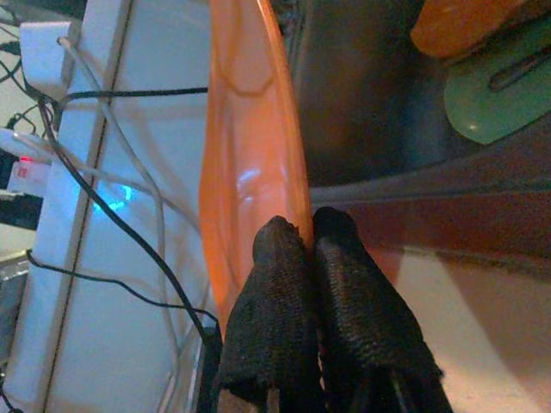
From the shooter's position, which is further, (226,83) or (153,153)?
(153,153)

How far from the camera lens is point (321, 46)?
386 mm

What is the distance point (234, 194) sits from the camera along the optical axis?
0.20 meters

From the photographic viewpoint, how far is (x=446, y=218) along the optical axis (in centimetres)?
10.9

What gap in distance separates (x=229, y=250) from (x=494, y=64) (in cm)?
30.1

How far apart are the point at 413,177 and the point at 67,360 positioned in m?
0.45

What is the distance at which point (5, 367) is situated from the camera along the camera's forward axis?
1.242 feet

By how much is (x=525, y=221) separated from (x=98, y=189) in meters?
0.43

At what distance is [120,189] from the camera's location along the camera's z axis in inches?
16.32

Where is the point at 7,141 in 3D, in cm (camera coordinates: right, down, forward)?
(-31.1, -8.1, 39.1)

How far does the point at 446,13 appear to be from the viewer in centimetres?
32.2

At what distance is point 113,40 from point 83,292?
301 millimetres

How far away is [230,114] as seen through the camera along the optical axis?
0.20m

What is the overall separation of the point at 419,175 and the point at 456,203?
0.081 ft

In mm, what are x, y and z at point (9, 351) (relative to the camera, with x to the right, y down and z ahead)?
(-295, 153, 378)

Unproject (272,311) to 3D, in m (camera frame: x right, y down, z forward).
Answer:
(-0.001, 0.018, 0.062)

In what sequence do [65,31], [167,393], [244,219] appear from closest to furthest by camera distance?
[244,219] → [65,31] → [167,393]

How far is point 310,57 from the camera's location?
383 millimetres

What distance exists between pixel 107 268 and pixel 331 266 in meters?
0.41

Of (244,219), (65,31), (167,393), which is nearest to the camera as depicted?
(244,219)

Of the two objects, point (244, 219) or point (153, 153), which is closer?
point (244, 219)

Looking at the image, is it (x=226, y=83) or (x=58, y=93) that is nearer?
(x=226, y=83)

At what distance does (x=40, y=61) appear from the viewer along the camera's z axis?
0.37 m
